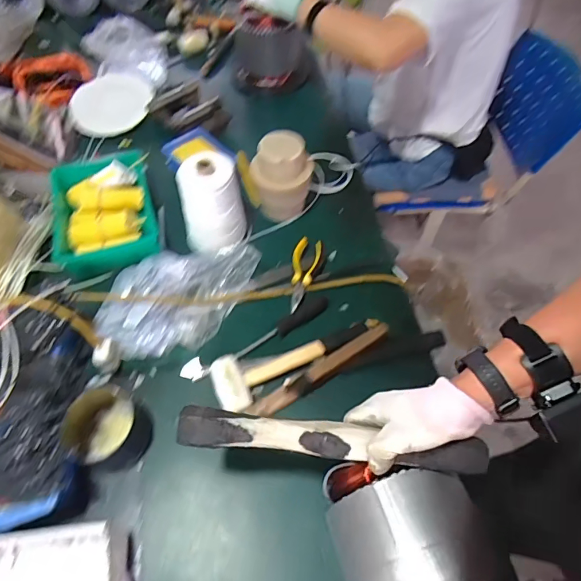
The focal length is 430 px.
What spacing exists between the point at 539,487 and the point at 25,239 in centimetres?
95.7

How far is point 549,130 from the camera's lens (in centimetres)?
128.8

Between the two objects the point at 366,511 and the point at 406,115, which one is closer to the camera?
the point at 366,511

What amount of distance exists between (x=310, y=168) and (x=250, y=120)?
452 mm

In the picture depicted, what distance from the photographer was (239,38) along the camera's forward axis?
1077 millimetres

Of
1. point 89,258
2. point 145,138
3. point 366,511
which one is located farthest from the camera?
point 145,138

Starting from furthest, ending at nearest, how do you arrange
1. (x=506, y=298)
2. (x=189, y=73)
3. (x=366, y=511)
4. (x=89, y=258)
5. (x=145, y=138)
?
(x=506, y=298)
(x=189, y=73)
(x=145, y=138)
(x=89, y=258)
(x=366, y=511)

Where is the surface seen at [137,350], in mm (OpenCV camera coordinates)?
(-242, 93, 673)

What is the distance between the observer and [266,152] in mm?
751

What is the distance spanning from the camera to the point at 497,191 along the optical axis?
1330 mm

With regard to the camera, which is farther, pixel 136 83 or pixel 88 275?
pixel 136 83

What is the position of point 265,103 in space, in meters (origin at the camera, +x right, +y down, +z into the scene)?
(-0.070, -0.504, 1.142)

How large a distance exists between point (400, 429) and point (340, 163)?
69.6 centimetres

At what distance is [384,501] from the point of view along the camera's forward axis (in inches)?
22.25

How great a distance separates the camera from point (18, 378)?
539 millimetres

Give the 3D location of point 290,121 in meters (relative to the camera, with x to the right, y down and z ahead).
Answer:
(0.000, -0.482, 1.206)

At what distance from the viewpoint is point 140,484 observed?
1.987 feet

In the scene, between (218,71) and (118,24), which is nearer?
(118,24)

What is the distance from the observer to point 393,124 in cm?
123.4

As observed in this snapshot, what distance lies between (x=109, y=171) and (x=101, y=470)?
0.570 metres

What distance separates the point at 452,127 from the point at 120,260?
93.6cm

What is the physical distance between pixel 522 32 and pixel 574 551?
1381 millimetres

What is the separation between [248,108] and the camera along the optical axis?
1.135 meters
